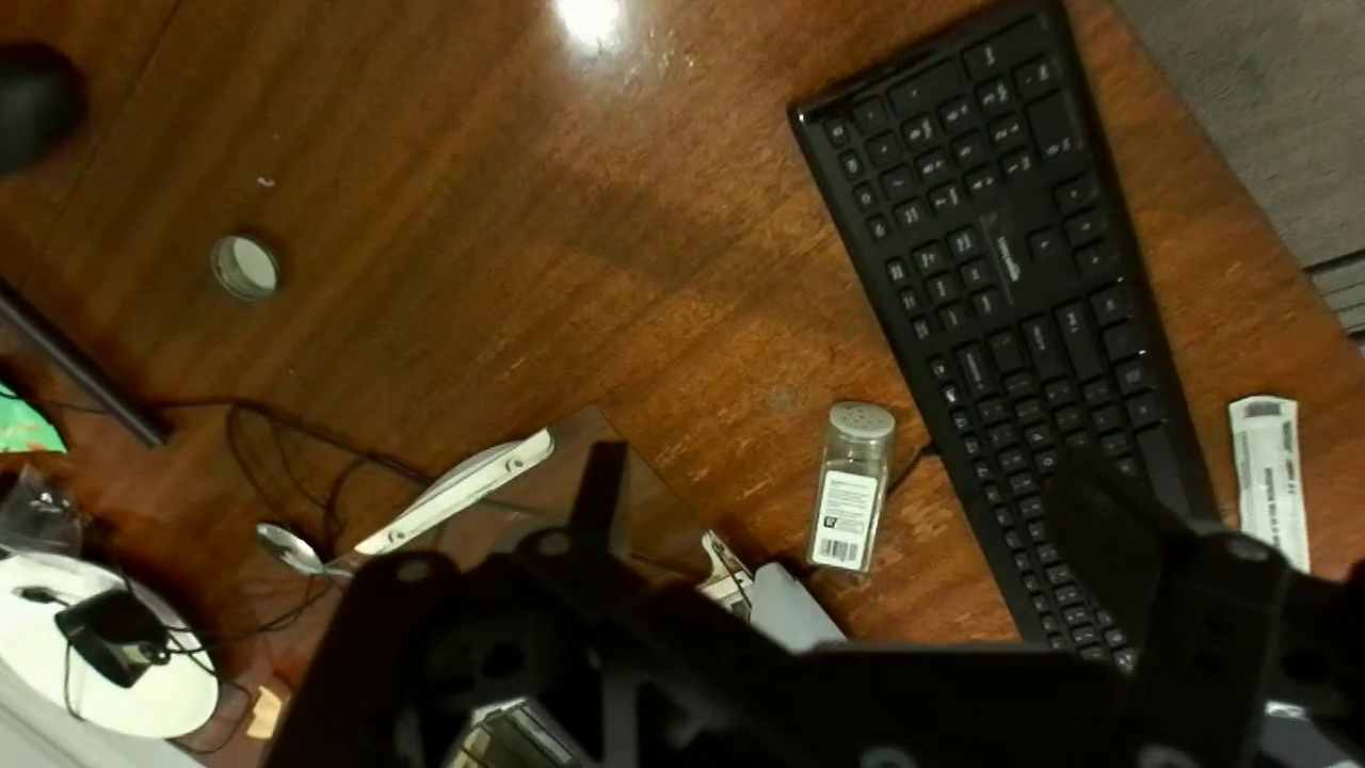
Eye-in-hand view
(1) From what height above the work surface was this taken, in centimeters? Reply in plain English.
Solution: The camera is at 44.3cm.
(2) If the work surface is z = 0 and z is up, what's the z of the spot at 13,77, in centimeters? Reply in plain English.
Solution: It's 2.8cm up.
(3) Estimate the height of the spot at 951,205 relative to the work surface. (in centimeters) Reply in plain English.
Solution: Its height is 2.0cm.
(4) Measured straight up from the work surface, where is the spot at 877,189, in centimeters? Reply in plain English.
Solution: Its height is 2.0cm.
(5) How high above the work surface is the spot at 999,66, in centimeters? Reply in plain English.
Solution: Its height is 1.6cm.
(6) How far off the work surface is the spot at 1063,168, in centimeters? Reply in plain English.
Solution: Its height is 1.5cm.
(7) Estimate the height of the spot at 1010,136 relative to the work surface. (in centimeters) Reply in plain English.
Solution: It's 1.7cm up.
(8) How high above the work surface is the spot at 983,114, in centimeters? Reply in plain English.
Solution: It's 1.6cm up.
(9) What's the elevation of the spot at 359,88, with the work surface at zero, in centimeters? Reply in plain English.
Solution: It's 0.0cm up.
